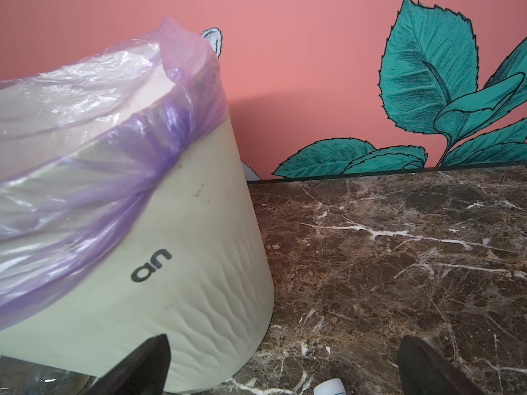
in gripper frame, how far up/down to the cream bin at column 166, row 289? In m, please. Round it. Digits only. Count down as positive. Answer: 0.02
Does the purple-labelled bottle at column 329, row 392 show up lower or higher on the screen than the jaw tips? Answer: lower
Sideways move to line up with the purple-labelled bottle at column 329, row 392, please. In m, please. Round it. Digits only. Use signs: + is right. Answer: 0.05
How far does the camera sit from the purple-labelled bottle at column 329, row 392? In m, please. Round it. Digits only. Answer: 0.24
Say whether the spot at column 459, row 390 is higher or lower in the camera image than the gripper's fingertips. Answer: lower
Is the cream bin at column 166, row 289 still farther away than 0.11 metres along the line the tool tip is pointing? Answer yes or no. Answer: no
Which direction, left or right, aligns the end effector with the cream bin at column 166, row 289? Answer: left
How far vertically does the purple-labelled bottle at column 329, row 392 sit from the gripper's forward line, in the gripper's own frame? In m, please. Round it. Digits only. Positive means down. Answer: 0.17
